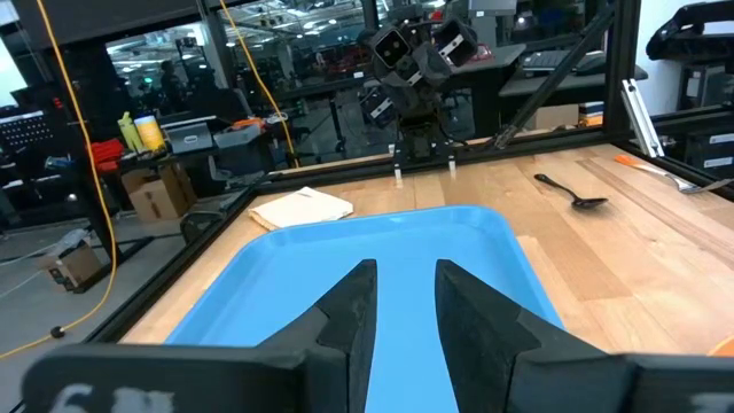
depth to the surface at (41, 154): 170.7 centimeters.
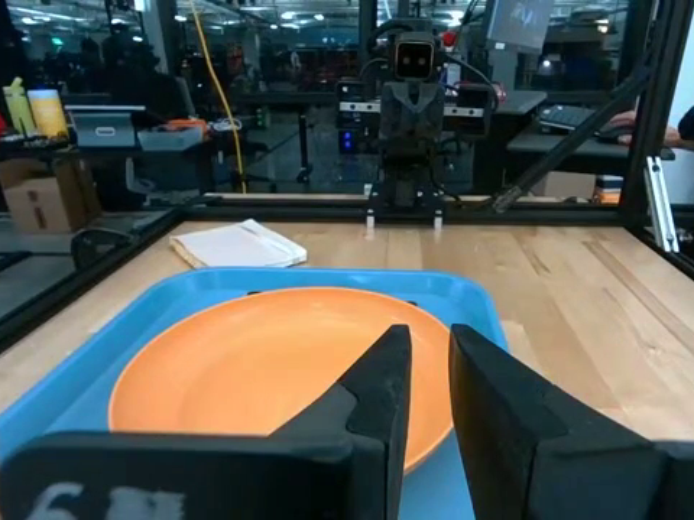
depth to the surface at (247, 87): 339.0 centimeters.
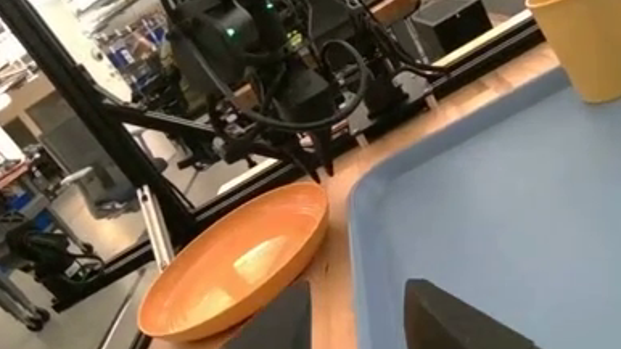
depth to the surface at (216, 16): 46.5 centimeters.
